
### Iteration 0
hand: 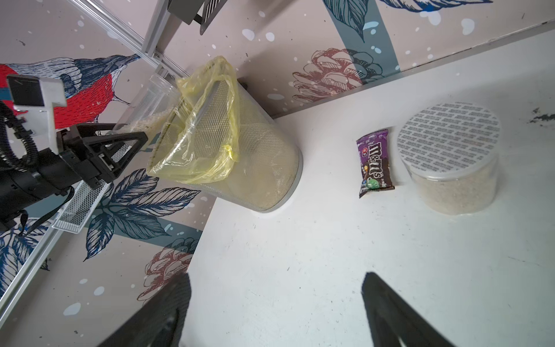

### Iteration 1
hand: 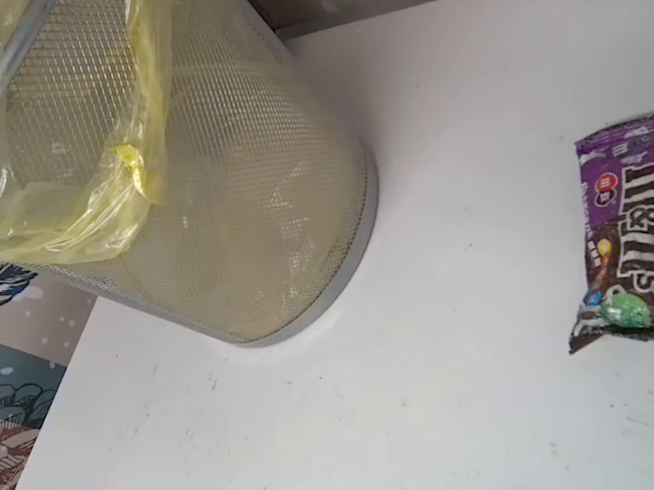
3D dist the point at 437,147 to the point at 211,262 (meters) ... 0.192
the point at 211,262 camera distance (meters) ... 0.366
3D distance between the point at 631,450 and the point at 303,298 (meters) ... 0.220
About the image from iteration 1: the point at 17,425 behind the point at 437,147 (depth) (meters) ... 0.249
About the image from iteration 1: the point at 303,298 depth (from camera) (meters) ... 0.422
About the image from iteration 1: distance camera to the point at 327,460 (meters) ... 0.383
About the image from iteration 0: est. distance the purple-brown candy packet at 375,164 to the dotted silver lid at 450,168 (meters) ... 0.161
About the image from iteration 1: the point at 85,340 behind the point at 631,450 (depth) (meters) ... 0.371
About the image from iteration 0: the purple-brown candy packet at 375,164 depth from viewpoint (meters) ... 0.348
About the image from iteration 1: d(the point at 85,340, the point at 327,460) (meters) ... 0.411
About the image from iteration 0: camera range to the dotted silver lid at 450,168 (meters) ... 0.187
